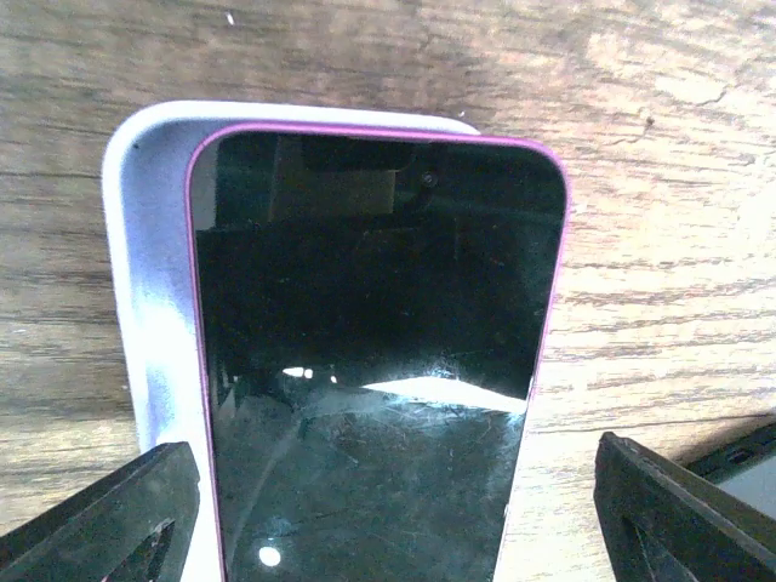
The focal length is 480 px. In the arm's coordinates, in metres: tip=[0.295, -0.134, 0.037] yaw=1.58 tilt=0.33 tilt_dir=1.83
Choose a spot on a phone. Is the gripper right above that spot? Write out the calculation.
Phone: at (372, 267)
Where the gripper would land: (384, 444)
Gap right in the image ≈ -0.002 m
Gap up in the image ≈ 0.040 m
Image right, in the arm's axes = (cos(yaw), sin(yaw)) = (cos(1.58), sin(1.58)) = (-0.009, 1.000)
Image up, in the arm's axes = (-sin(yaw), cos(yaw)) = (-1.000, -0.009)
Move = gap right · image right + gap up · image up = -0.002 · (-0.009, 1.000) + 0.040 · (-1.000, -0.009) = (-0.040, -0.002) m
Goal = tip + move = (0.295, -0.134) + (-0.040, -0.002) = (0.255, -0.136) m
Length of the move = √((-0.040)² + (-0.002)²) = 0.040 m
Lined up (within 0.02 m)? 0.040 ≥ 0.02, so no
